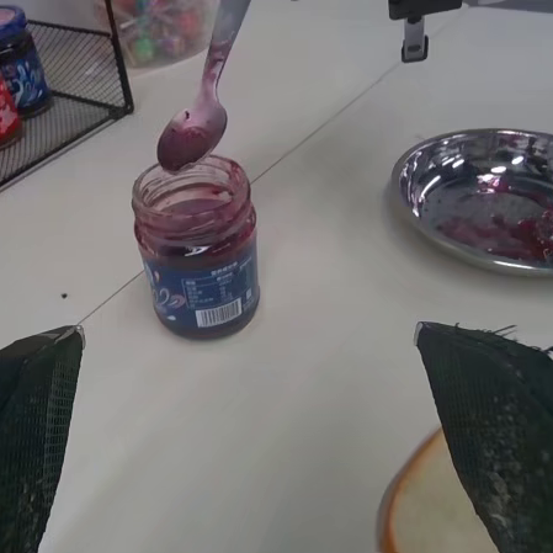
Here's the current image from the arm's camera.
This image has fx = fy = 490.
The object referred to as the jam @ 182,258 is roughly 84 mm long.
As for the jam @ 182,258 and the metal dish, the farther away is the metal dish.
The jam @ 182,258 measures 52 mm across.
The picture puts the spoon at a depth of 207 mm.
